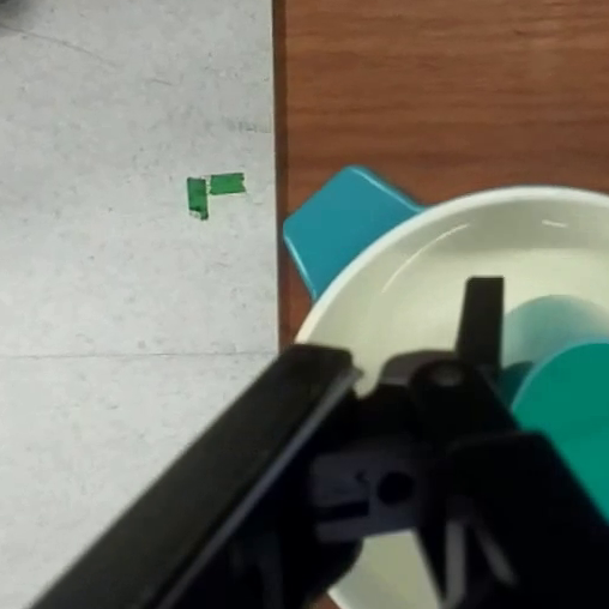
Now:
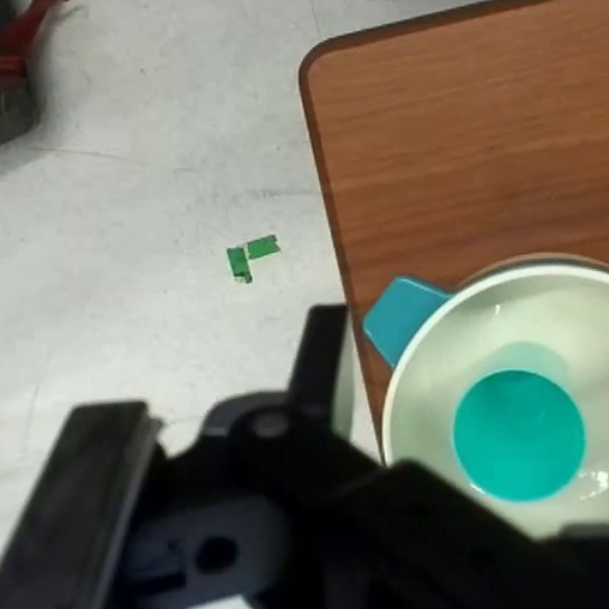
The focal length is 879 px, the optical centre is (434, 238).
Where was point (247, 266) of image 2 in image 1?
[206, 201]
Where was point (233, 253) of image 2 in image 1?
[193, 184]
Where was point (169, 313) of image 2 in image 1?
[111, 235]
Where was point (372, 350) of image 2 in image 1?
[296, 287]
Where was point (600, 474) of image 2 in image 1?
hidden
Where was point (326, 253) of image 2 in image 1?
hidden
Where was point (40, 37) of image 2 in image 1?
out of view
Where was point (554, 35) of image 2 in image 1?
out of view
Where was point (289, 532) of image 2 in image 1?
on the gripper
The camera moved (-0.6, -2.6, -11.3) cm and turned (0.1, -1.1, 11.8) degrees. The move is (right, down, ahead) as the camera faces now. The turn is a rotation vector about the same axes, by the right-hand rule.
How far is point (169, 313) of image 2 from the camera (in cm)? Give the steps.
Same point in image 1: (111, 235)
Lens distortion: small
With the camera's turn undone = (111, 235) rotated by (-0.1, 1.1, -11.8) degrees = (136, 300)
Parallax in x = 136 - 169 = -33 px
Pixels from centre = 136 - 434 = -298 px
Depth = (focal length × move right - pixels from centre × move ahead) / parallax = (879 × (-0.6) - (-298) × (-11.3)) / (-33) = (-527.4 - 3367.4) / (-33) = -3894.8 / (-33) = 118.0 cm
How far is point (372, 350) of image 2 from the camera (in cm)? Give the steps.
Same point in image 1: (296, 287)
Lens distortion: small
With the camera's turn undone = (296, 287) rotated by (-0.1, 1.1, -11.8) degrees = (326, 314)
Parallax in x = 326 - 372 = -46 px
Pixels from centre = 326 - 434 = -108 px
Depth = (focal length × move right - pixels from centre × move ahead) / parallax = (879 × (-0.6) - (-108) × (-11.3)) / (-46) = (-527.4 - 1220.4) / (-46) = -1747.8 / (-46) = 38.0 cm
